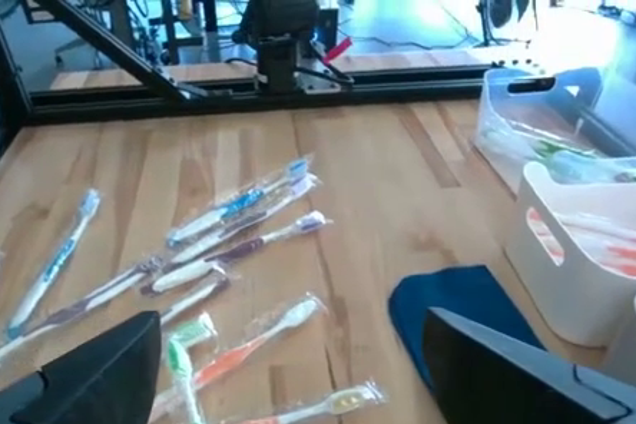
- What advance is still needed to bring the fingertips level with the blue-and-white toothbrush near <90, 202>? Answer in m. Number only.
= 0.376
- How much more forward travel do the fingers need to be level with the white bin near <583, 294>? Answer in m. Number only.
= 0.188
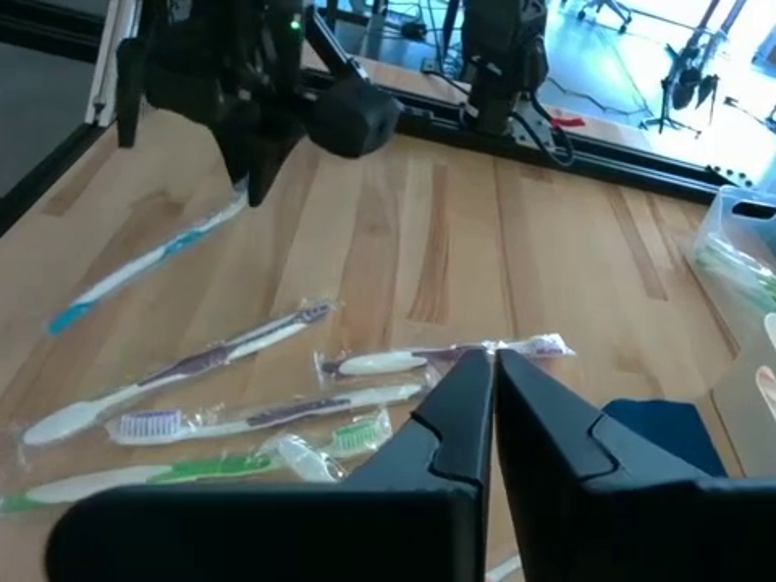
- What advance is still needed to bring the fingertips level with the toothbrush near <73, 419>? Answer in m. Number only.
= 0.136
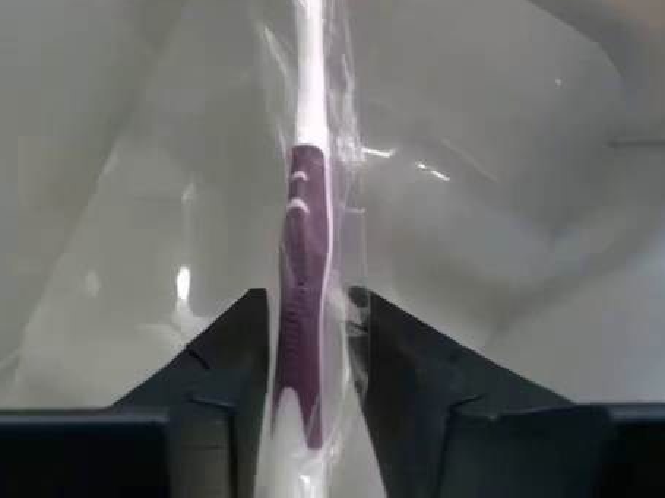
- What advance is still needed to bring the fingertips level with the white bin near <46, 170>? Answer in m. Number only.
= 0.008
